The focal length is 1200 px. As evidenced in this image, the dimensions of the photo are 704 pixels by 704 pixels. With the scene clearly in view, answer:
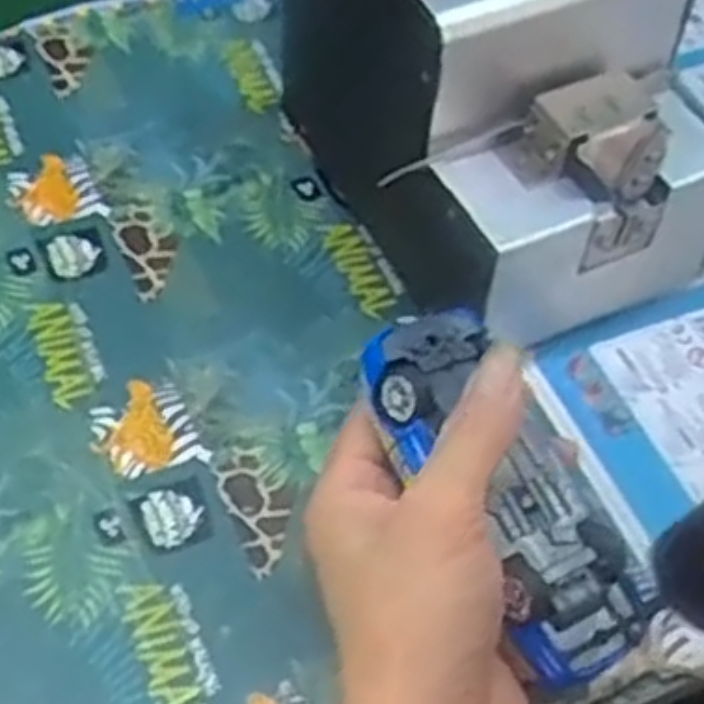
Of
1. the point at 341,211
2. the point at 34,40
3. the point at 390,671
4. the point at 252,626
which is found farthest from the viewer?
the point at 34,40

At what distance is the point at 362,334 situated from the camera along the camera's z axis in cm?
52.9

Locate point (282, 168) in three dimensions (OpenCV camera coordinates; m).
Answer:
(-0.035, -0.092, 0.597)

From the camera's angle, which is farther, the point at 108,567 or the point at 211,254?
the point at 211,254

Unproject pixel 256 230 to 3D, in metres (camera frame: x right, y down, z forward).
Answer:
(-0.046, -0.058, 0.571)

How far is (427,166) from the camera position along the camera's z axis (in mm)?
484

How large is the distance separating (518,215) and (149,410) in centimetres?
17.2

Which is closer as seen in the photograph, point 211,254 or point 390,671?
point 390,671

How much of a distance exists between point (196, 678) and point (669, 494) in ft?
0.65

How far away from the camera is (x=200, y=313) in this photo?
53.7 cm

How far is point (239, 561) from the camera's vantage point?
462mm

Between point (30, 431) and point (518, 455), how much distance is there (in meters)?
0.20

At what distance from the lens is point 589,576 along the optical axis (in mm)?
402

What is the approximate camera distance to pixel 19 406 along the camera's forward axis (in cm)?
49.8

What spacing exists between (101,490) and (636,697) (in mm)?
215

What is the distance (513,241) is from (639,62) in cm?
9.6

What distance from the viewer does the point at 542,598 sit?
0.39 metres

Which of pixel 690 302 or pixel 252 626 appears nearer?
pixel 252 626

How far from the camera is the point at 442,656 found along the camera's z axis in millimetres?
352

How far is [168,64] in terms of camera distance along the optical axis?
0.65 m

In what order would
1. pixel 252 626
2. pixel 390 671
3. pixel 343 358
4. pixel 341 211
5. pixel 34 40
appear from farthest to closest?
pixel 34 40 → pixel 341 211 → pixel 343 358 → pixel 252 626 → pixel 390 671

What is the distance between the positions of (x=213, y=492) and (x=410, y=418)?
11.1cm

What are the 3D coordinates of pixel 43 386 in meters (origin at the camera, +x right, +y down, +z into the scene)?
(-0.131, 0.015, 0.506)
